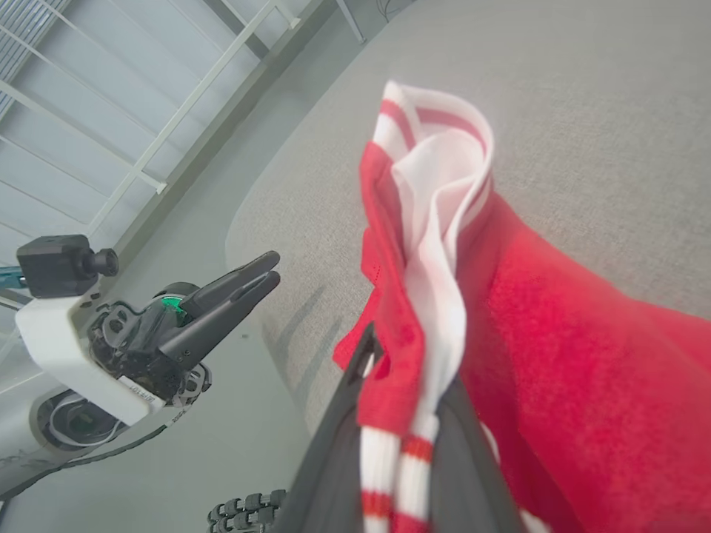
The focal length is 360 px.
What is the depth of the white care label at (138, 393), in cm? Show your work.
Physical size ≈ 3.1 cm
Endpoints: (117, 379), (161, 408)
Size in the image = √((161 − 117)² + (408 − 379)²) = 53 px
Distance from the camera = focal length × physical size / size in the image = 360 × 3.1 / 53 = 21.1 cm
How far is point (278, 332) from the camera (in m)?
0.340
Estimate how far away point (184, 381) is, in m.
0.242
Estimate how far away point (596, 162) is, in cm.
21.7
